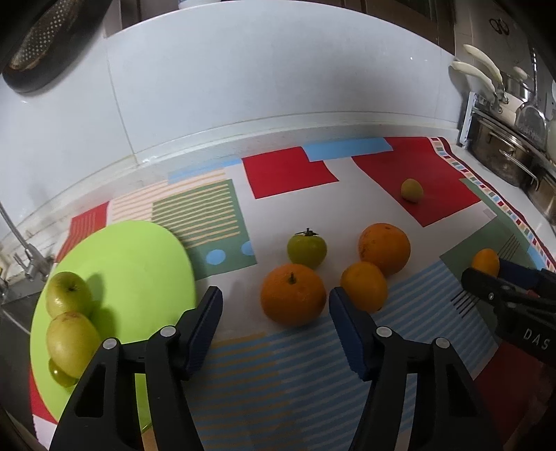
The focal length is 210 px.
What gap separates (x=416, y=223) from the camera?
0.629 feet

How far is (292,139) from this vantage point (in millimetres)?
288

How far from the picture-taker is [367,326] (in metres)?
0.078

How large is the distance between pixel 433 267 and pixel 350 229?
89 millimetres

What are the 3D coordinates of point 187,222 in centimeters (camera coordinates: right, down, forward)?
(-9.4, -1.4, 21.4)

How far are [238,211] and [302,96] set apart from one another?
19.8 centimetres

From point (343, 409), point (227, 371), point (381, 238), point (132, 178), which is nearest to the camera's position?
point (343, 409)

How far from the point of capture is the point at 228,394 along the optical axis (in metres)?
0.101

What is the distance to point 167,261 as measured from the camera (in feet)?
0.518

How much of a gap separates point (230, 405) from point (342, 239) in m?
0.159

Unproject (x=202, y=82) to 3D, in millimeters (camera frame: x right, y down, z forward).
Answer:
(-93, -197, 209)

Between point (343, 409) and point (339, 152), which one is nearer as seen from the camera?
point (343, 409)

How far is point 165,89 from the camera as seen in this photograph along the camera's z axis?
19.8cm

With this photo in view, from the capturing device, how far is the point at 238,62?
0.204 meters

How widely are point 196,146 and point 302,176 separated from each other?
0.152m

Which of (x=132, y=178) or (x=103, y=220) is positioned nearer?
(x=103, y=220)

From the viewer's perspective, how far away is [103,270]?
0.543 ft

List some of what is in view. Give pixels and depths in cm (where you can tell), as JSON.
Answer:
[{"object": "stem", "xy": [292, 279], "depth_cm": 11.9}, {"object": "green persimmon", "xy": [307, 249], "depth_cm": 15.2}, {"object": "lime-green plate", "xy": [139, 271], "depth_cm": 16.2}, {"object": "white tiled wall", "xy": [278, 76], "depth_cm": 23.2}, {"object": "dark pan", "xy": [45, 35]}, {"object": "faucet", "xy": [38, 263]}]
